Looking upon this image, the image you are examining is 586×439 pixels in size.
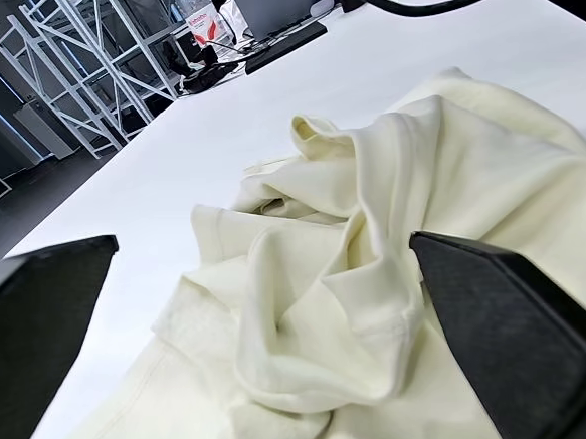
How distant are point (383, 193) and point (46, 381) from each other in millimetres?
120

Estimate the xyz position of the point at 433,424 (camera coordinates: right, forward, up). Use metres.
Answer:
(0.045, 0.095, -0.065)

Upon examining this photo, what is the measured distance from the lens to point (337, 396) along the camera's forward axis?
104mm

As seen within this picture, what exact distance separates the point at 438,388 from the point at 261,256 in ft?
0.292

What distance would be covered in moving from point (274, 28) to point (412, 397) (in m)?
0.967

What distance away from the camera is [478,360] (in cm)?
6.6

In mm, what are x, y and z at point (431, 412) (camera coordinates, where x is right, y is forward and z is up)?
(45, 97, -63)

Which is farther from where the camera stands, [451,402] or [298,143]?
[298,143]

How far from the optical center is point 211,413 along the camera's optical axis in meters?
0.133

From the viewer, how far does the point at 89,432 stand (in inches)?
6.17

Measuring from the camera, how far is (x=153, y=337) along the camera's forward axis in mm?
194

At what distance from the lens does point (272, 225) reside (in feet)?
0.564

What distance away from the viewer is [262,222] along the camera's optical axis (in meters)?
0.179

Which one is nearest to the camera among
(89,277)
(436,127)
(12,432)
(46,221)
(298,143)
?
(12,432)

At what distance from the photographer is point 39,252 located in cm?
6.6

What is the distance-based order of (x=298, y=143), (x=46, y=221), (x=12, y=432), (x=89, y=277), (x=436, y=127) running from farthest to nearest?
(x=46, y=221)
(x=298, y=143)
(x=436, y=127)
(x=89, y=277)
(x=12, y=432)

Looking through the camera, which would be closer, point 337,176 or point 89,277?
point 89,277

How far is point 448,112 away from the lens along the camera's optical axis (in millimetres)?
144

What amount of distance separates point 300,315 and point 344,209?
2.56 inches

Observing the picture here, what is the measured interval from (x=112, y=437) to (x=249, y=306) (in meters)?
0.105

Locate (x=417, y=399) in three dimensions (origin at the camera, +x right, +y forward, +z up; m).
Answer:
(0.042, 0.100, -0.060)
